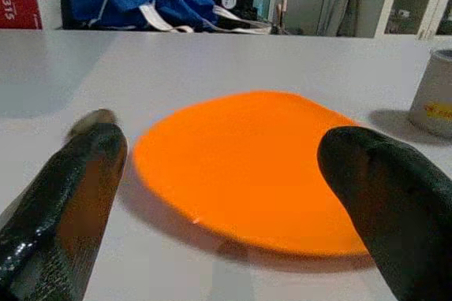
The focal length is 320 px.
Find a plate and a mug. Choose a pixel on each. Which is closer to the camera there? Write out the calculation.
Plate: at (248, 163), depth: about 26.8 cm
Mug: at (436, 92), depth: about 33.2 cm
Comparison: 26.8 < 33.2
Answer: plate
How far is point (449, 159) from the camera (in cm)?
29.7
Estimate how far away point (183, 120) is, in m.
0.319
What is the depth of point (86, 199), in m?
0.070
